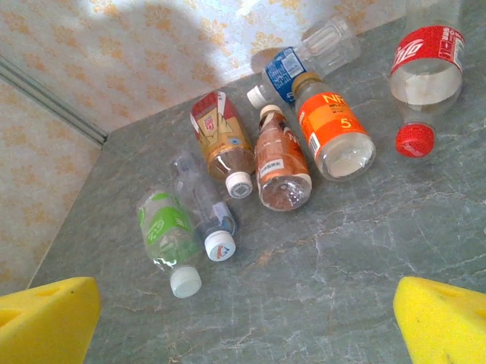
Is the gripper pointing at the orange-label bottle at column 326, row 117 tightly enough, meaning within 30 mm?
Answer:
no
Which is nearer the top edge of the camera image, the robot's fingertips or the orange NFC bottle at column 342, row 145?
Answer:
the orange NFC bottle at column 342, row 145
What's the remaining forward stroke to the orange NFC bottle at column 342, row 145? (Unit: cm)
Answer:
20.1
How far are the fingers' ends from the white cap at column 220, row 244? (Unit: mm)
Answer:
231
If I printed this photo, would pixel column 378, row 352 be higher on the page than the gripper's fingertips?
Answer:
no
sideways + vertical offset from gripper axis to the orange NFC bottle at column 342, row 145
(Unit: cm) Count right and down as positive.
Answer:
9.2, 2.3
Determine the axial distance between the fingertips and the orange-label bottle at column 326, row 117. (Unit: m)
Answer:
0.230
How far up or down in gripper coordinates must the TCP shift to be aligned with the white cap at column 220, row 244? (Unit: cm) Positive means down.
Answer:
13.1
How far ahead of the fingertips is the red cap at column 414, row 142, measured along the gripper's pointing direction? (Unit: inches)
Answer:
7.0
